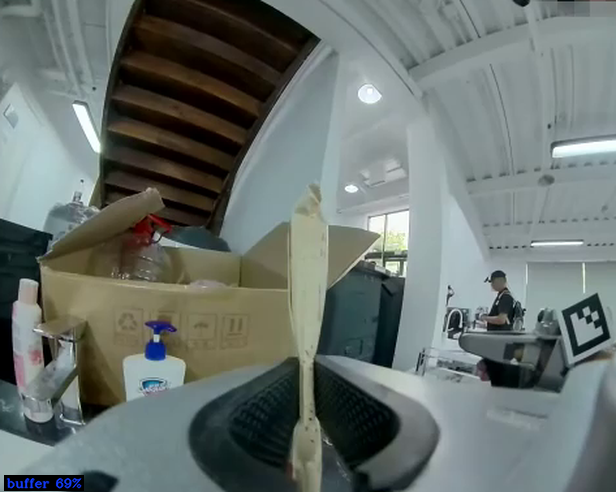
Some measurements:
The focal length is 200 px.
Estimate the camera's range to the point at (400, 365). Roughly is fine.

about 4 ft

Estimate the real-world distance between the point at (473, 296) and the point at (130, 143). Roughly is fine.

about 23 ft

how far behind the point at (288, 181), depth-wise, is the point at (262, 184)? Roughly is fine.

about 1 ft

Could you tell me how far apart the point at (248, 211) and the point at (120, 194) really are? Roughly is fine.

about 5 ft

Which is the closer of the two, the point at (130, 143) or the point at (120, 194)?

the point at (130, 143)

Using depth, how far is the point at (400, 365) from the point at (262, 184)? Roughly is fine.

about 5 ft

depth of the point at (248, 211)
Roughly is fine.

about 5 ft

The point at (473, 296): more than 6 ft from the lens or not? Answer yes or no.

yes

